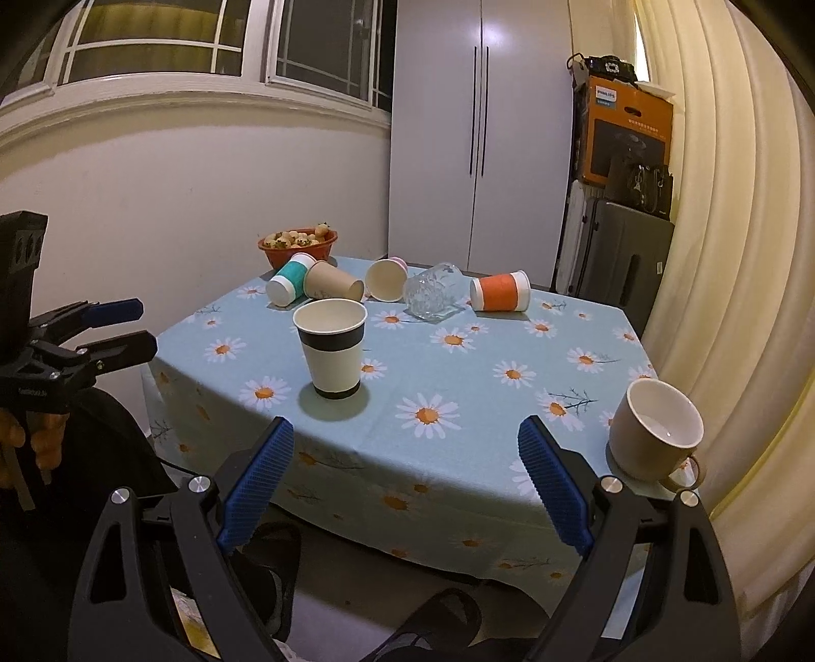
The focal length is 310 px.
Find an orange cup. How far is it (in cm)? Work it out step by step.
Pixel: (505, 293)
Edges: (500, 274), (500, 311)
Apparent size = 311 - 274 = 37 px
True size: about 6.1 cm
Distance = focal length * true size / apparent size = 310 * 6.1 / 37 = 51.1 cm
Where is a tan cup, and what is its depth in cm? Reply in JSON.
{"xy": [326, 281], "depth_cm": 49.5}
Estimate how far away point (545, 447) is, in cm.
8.9
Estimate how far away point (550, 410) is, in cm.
31.8
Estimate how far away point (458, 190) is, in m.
1.561
